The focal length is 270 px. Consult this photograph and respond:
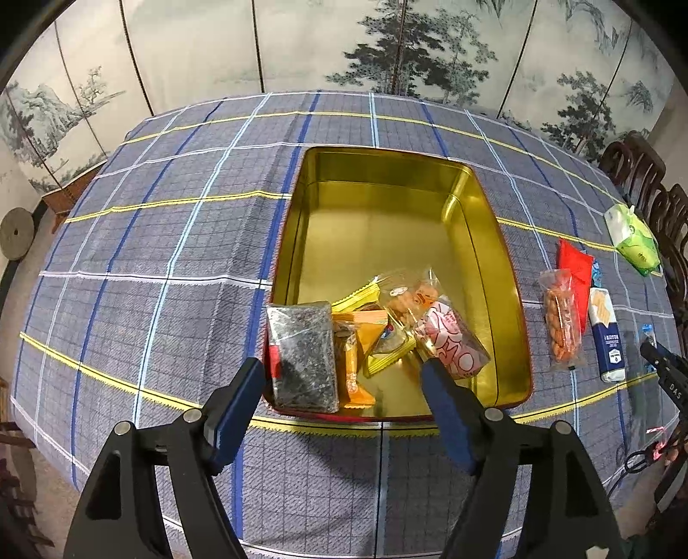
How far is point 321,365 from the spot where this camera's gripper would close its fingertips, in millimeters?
14

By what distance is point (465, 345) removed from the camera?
0.471 feet

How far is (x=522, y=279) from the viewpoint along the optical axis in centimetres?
23.1

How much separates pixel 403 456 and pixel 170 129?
61.3 cm

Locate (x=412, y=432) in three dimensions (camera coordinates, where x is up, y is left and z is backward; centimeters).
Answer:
(-10.1, -5.0, -16.8)

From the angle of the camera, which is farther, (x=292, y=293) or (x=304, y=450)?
(x=292, y=293)

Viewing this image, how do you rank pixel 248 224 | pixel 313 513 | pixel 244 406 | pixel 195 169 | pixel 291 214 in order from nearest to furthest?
pixel 244 406 → pixel 313 513 → pixel 291 214 → pixel 248 224 → pixel 195 169

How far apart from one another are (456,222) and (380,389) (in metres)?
0.190

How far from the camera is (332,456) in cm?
15.9

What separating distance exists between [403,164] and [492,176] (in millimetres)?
167

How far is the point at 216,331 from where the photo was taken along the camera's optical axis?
0.639 feet

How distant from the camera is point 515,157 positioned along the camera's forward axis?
0.350 meters

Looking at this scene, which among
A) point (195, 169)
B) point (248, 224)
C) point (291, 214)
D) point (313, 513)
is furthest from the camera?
point (195, 169)

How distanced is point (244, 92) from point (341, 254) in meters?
0.986

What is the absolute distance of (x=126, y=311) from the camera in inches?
7.80

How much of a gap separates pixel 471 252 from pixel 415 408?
161mm

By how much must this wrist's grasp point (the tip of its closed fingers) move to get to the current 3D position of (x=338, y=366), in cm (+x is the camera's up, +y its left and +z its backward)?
(-0.9, 0.2, -2.1)

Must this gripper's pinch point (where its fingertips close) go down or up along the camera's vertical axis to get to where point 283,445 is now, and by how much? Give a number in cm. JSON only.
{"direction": "down", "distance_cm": 7.2}

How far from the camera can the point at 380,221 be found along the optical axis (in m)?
0.254

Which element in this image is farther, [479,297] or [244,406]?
[479,297]

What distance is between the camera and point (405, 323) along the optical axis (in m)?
0.190

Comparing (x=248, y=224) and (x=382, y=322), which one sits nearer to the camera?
(x=382, y=322)

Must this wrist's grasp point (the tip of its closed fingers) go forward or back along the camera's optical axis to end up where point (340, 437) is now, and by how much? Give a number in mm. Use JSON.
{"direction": "forward", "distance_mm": 35}

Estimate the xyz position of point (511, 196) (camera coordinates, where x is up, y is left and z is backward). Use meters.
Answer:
(0.131, -0.230, -0.293)

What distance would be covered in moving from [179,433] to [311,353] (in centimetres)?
8.5

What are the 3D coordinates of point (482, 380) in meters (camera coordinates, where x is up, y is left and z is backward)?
(-0.070, -0.112, -0.183)

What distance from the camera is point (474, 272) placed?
23.1cm
